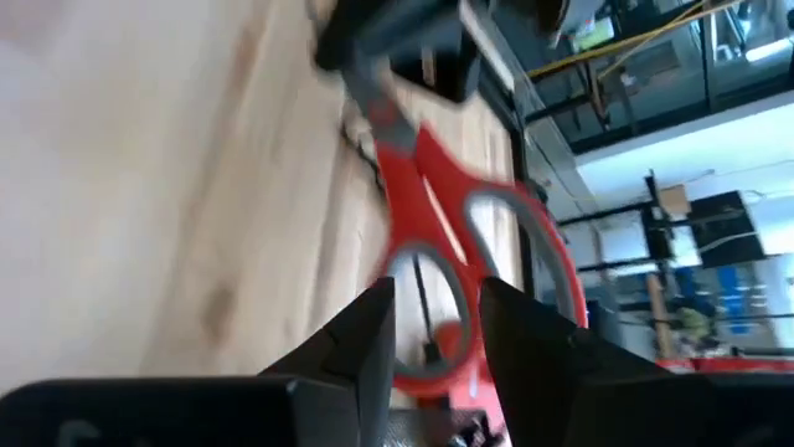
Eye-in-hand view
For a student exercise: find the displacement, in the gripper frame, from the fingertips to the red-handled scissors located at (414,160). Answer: 0.6 cm to the left, then 1.8 cm up, then 8.9 cm forward
